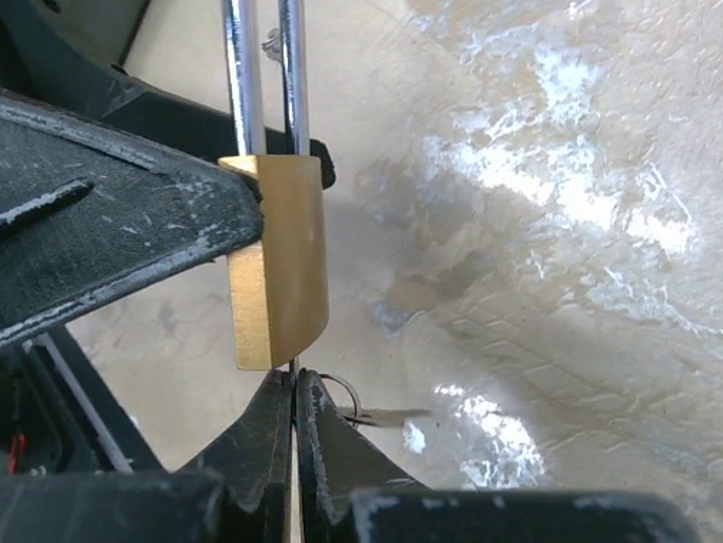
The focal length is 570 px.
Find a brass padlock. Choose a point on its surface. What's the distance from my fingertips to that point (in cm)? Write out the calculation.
Where the fingertips would meet: pixel (295, 381), depth ≈ 14.9 cm
Brass padlock: pixel (278, 275), depth ≈ 11.6 cm
Forward = object depth - fingertip depth = 11.6 - 14.9 = -3.3 cm
Right of the fingertips ≈ -0.3 cm
Down from the fingertips ≈ -2.6 cm
Distance = sqrt(forward^2 + right^2 + down^2) = sqrt((-3.3)^2 + (-0.3)^2 + (-2.6)^2) = 4.2 cm
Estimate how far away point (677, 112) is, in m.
0.157
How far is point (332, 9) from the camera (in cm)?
26.7
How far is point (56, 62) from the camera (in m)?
0.177
